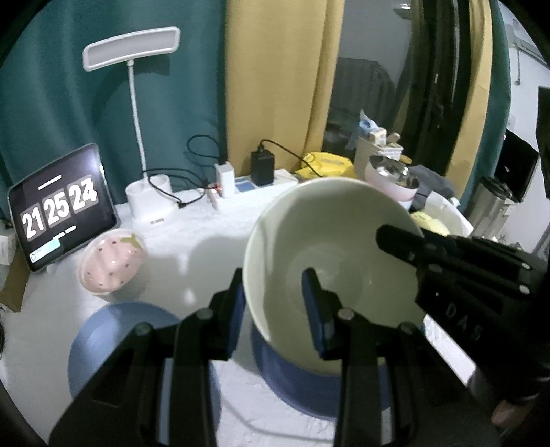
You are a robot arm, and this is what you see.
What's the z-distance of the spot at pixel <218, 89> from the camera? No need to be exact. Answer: 35 cm
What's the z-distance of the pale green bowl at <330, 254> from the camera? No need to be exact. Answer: 17 cm
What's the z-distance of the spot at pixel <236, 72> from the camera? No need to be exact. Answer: 30 cm
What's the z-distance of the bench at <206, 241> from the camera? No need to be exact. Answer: 34 cm
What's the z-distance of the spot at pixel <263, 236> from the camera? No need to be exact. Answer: 12 cm
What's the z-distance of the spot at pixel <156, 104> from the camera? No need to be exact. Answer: 29 cm
